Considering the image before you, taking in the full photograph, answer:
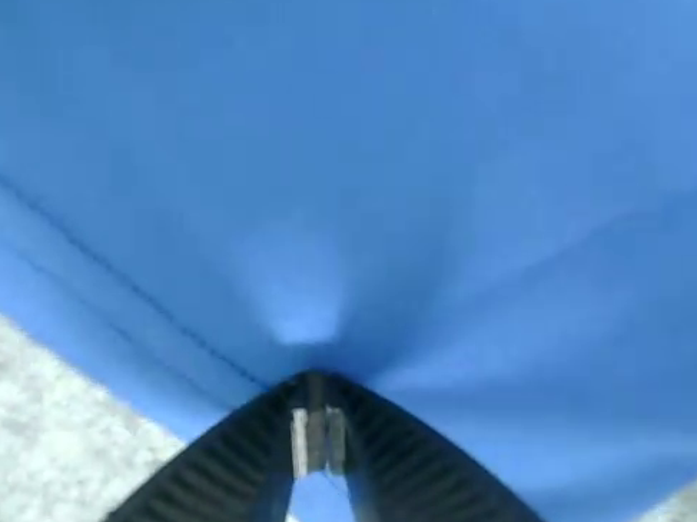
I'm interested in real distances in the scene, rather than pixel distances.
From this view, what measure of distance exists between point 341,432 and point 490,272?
4.0 centimetres

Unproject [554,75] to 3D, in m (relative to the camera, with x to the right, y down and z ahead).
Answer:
(0.032, -0.029, 0.102)

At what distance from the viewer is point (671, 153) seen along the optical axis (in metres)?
0.115

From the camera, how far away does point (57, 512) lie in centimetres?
13.7

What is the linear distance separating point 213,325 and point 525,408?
64mm

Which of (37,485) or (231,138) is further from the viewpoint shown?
(37,485)

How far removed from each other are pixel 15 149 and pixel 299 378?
6.1 centimetres

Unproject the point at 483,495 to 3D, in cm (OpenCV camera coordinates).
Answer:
(1.9, 3.4, 9.2)

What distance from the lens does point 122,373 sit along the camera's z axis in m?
0.117

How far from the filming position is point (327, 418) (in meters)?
0.119

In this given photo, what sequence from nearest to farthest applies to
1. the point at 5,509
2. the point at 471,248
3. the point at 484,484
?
the point at 484,484
the point at 471,248
the point at 5,509

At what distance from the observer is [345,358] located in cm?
12.2

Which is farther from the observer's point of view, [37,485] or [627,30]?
[37,485]

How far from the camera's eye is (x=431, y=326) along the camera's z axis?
0.397 ft

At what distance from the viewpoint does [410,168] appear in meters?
0.106

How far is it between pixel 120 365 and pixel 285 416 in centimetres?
3.1

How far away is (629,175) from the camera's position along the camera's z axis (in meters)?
0.114

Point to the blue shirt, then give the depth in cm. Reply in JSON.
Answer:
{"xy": [404, 149], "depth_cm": 10.5}
